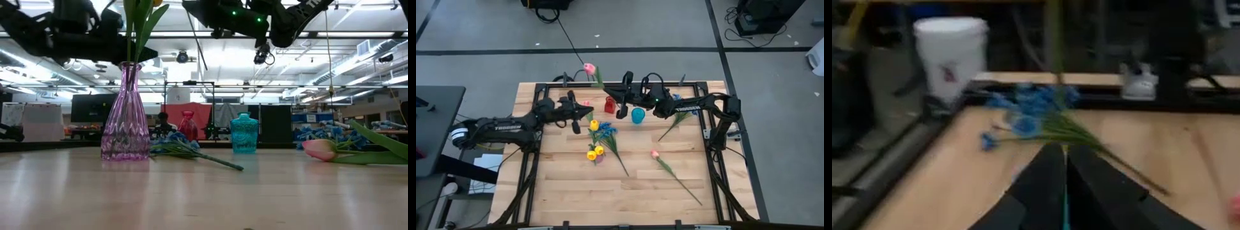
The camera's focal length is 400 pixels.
Query: how far is the point at (x=986, y=37) from the point at (x=903, y=27) in real life
Options: 0.93 m | 0.46 m | 0.11 m | 0.22 m
Result: 0.93 m
Query: How much further away from here is the point at (x=884, y=70) than the point at (x=1170, y=9)?
Options: 1.45 m | 2.89 m
Result: 2.89 m
Query: Work out how far the point at (x=1022, y=22) is from the camera's viewpoint.
Options: 1.15 m | 3.10 m | 1.89 m | 0.70 m
Result: 3.10 m
Query: Please give distance of the point at (x=907, y=20) from the point at (x=1170, y=9).
Options: 2.83 m | 1.83 m
Result: 2.83 m
Query: What's the camera's distance to the point at (x=907, y=20)?
Options: 6.77 m | 3.08 m
Result: 3.08 m
Query: Where along the depth axis is the point at (x=903, y=27), counting from the camera?
Options: 3.15 m | 6.15 m | 12.01 m
Result: 3.15 m
Query: Check if the point at (x=1237, y=161) is closer to camera than the point at (x=986, y=37).
Options: No | Yes
Result: Yes
Query: What distance separates the point at (x=884, y=70) from the point at (x=1237, y=161)?
Options: 13.36 m | 3.39 m | 1.71 m | 6.73 m
Result: 3.39 m
